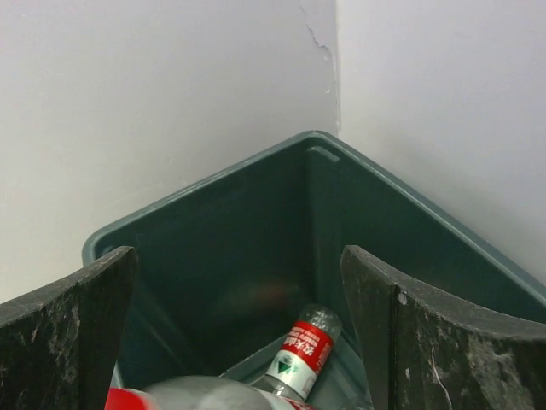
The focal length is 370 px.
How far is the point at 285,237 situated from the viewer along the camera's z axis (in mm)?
461

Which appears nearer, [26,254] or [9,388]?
[9,388]

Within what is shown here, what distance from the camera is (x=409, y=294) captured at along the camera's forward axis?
0.09 m

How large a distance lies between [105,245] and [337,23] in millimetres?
330

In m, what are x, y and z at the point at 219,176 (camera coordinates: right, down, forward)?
(-0.053, -0.028, 0.366)

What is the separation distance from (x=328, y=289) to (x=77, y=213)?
34.3 cm

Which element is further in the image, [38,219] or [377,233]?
[38,219]

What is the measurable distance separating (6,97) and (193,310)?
288 mm

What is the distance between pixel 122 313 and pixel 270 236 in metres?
0.32

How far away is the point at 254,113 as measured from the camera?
433 mm

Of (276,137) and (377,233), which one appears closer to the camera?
(377,233)

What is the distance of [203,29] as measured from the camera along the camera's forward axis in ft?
1.15

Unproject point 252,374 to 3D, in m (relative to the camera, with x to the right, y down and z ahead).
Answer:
(-0.028, 0.232, 0.503)

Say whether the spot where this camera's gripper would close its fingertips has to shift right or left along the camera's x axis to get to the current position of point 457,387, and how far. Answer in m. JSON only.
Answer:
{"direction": "right", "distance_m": 0.049}

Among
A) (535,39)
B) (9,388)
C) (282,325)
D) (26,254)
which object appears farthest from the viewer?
(282,325)

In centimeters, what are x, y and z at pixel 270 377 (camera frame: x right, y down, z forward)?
(-0.4, 21.5, 46.0)

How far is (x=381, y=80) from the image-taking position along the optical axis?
377 mm

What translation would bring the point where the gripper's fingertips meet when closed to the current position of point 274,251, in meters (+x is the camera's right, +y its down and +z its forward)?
(0.016, 0.039, 0.316)

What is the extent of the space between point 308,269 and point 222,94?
260 mm

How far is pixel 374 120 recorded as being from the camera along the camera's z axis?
0.41 meters

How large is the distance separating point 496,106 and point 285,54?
0.705ft

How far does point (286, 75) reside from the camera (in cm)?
41.6

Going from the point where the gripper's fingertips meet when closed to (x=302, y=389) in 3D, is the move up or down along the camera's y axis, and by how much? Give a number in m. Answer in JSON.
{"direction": "down", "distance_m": 0.203}

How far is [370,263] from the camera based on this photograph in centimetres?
12.2

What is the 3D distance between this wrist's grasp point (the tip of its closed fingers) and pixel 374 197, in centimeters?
22.7

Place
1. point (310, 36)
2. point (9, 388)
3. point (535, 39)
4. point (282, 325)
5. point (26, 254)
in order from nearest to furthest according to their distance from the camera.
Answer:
point (9, 388) → point (535, 39) → point (310, 36) → point (26, 254) → point (282, 325)

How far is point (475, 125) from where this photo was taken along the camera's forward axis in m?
0.30
